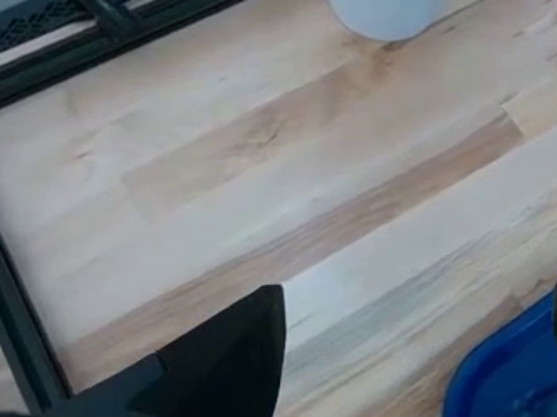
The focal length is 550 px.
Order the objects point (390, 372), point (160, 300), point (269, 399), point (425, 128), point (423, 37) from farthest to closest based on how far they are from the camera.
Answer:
1. point (423, 37)
2. point (425, 128)
3. point (160, 300)
4. point (390, 372)
5. point (269, 399)

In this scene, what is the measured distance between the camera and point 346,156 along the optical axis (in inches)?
16.46

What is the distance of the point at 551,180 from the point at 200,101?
28.3 centimetres

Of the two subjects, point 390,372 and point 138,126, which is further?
point 138,126

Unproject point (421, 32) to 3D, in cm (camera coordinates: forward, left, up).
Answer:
(45.0, -12.2, 15.0)

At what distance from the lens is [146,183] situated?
0.423 m

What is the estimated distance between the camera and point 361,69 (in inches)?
17.40

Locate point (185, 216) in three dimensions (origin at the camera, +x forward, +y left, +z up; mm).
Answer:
(412, 66, -6)

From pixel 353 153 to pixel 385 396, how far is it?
181 millimetres

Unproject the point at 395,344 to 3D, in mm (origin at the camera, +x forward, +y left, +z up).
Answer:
(370, -81, -95)

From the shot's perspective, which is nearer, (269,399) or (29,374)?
(269,399)

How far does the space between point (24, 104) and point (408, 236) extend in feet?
1.016

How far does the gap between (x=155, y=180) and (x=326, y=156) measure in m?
0.128

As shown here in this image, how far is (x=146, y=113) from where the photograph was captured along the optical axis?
44.1 centimetres

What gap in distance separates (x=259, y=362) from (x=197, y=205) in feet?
1.088

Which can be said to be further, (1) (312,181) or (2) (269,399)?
(1) (312,181)

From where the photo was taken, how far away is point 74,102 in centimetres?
44.8

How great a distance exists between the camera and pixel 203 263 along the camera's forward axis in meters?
0.400

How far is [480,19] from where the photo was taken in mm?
451

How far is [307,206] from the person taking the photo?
408mm

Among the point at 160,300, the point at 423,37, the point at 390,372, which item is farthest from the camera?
the point at 423,37

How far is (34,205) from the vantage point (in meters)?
0.424

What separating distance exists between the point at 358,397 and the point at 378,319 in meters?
0.055
